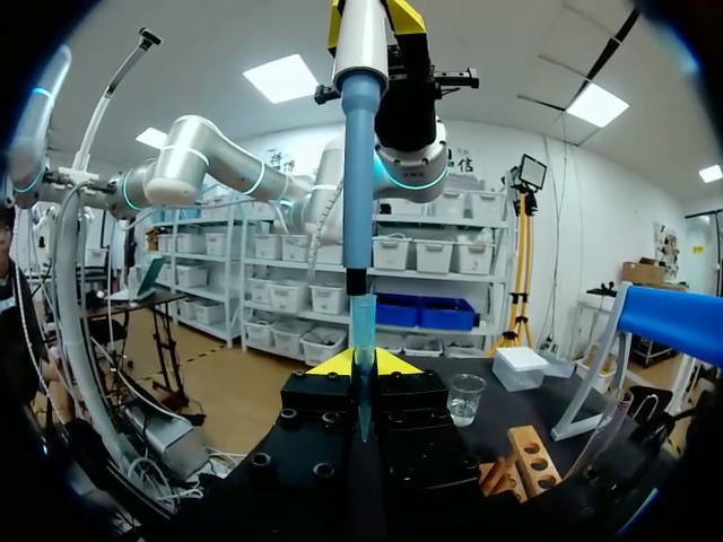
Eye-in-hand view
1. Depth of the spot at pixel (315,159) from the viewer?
~2.517 m
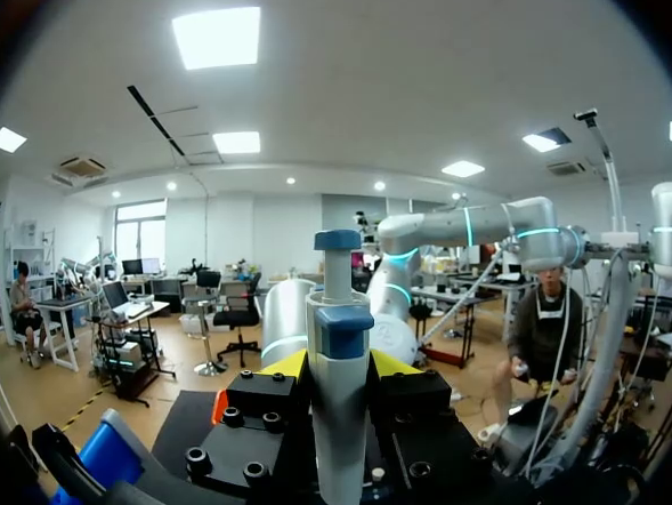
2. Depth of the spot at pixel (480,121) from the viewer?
~2.159 m
